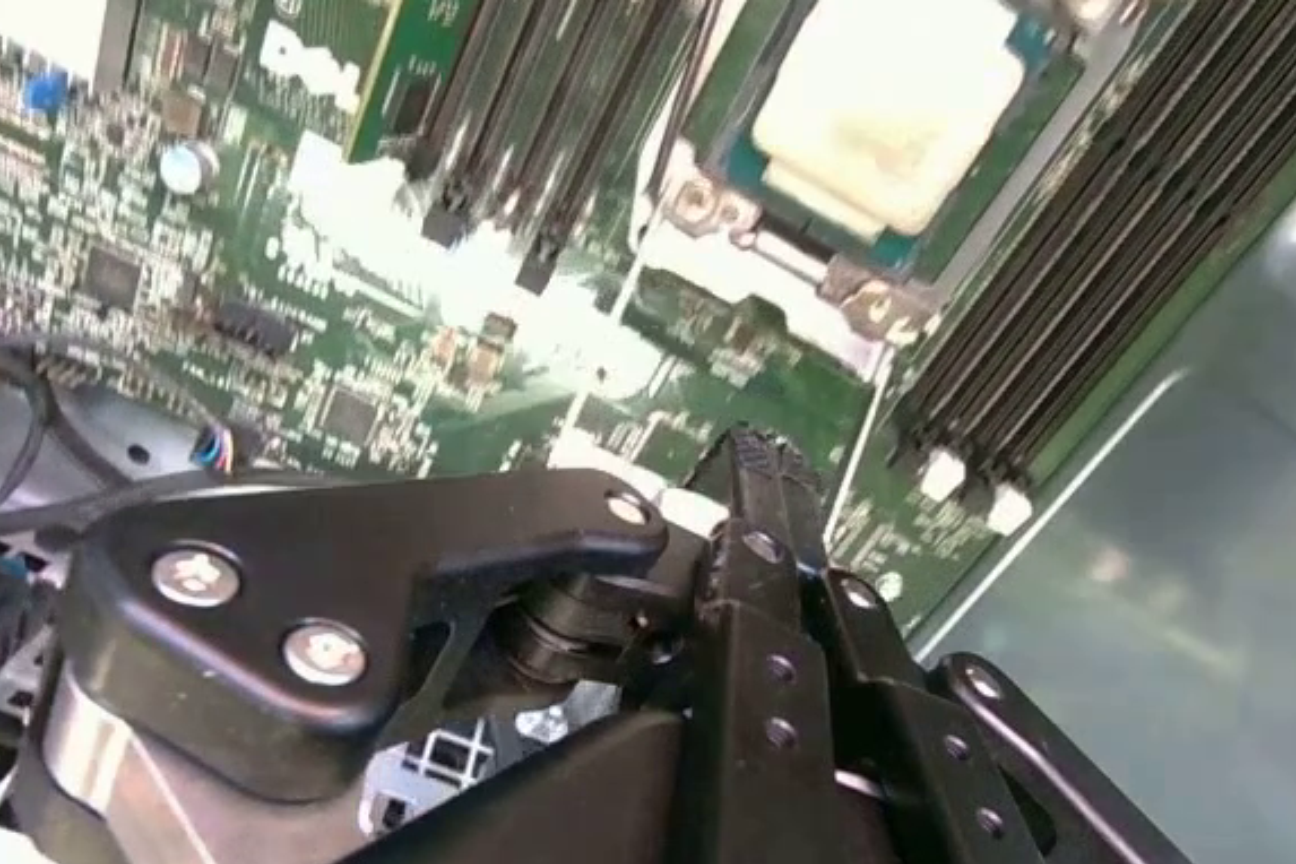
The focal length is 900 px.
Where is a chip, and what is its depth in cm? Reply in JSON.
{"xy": [114, 277], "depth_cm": 20.0}
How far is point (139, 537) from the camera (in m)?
0.070
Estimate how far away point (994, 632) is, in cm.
23.0
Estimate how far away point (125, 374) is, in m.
0.212
